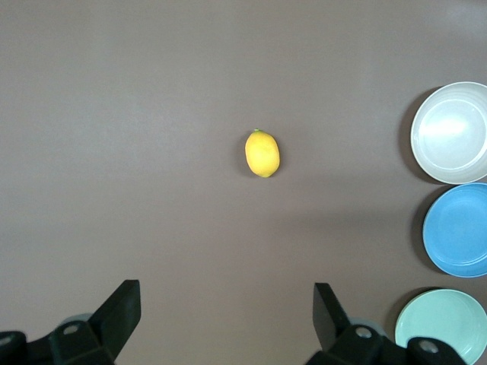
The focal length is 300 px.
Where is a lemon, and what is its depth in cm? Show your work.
Pixel: (261, 146)
Opposite edges: (259, 129), (265, 176)
Size in the image = sqrt((265 - 259)^2 + (176 - 129)^2) = 47 px
Real size ≈ 8.9 cm
Depth = focal length * real size / size in the image = 300 * 8.9 / 47 = 56.8 cm
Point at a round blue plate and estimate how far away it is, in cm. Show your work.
Pixel: (455, 222)
Opposite edges: (455, 187), (455, 275)
Size in the image = 275 - 187 = 88 px
Real size ≈ 18.5 cm
Depth = focal length * real size / size in the image = 300 * 18.5 / 88 = 63.1 cm
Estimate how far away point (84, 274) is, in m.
0.620
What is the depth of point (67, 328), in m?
0.104
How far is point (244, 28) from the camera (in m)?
0.568
